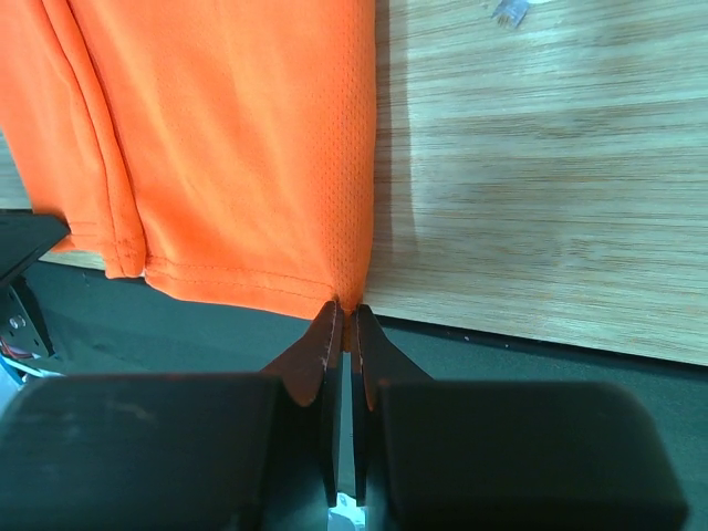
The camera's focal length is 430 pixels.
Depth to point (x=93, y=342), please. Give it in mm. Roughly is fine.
300 millimeters
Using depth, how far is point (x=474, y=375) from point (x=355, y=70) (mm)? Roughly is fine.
105 millimeters
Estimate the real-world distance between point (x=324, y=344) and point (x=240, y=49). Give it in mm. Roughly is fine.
95 millimeters
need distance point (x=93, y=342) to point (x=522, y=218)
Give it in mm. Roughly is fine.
300 millimeters
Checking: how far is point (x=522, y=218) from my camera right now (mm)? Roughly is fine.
119 millimeters
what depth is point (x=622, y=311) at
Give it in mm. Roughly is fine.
116 millimeters
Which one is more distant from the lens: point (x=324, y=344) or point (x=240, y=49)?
point (x=240, y=49)
